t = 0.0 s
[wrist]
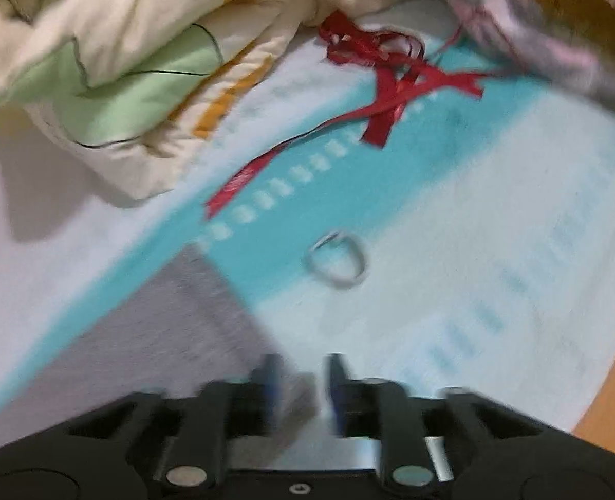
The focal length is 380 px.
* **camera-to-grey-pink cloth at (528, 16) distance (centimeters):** 27.8
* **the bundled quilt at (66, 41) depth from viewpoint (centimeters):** 15.2
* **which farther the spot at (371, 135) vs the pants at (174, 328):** spot at (371, 135)
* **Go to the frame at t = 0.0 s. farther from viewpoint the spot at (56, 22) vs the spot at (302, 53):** spot at (302, 53)
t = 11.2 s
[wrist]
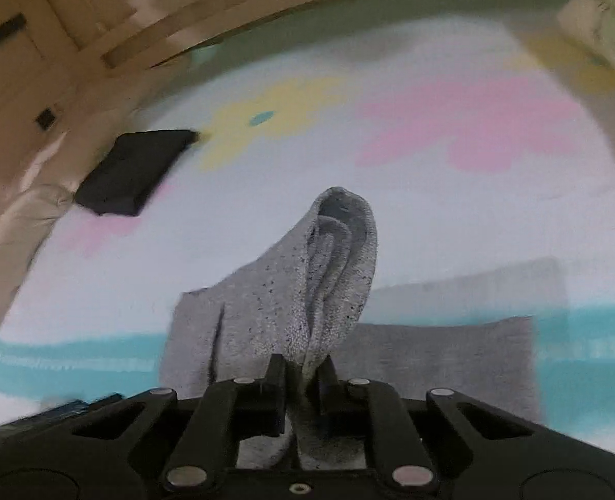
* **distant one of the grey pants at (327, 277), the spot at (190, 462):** grey pants at (327, 277)
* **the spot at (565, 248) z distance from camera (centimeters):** 28.2
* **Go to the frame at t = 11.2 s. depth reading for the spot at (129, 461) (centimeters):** 5.7
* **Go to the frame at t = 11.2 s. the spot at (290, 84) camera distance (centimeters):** 71.5
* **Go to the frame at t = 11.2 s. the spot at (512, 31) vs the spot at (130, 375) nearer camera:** spot at (130, 375)
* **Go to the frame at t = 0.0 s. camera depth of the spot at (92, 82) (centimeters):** 19.2
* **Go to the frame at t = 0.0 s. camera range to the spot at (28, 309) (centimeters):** 23.9
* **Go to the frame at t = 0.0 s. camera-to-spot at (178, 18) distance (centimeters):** 19.4
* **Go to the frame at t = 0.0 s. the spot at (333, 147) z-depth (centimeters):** 26.4
